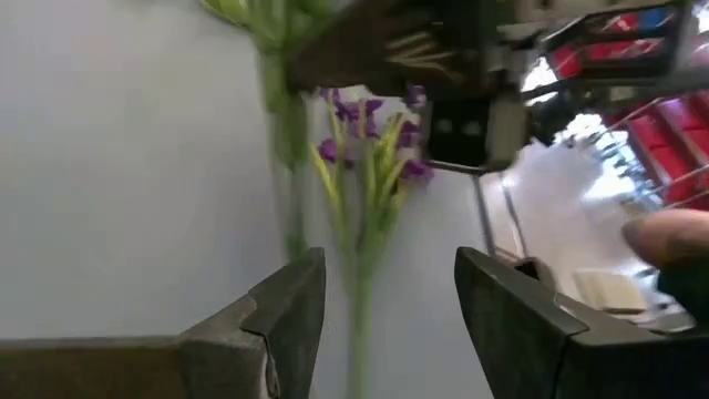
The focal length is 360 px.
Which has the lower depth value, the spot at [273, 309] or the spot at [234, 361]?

The spot at [234, 361]

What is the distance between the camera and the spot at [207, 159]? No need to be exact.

25 centimeters

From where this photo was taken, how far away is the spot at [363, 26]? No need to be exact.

12 centimeters

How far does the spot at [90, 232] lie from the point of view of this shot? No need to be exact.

18 centimeters

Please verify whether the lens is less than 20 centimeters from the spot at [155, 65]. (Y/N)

N

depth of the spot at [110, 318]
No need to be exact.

17 centimeters

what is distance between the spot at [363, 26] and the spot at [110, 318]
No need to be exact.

17 centimeters

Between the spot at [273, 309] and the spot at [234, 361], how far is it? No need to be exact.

2 centimeters

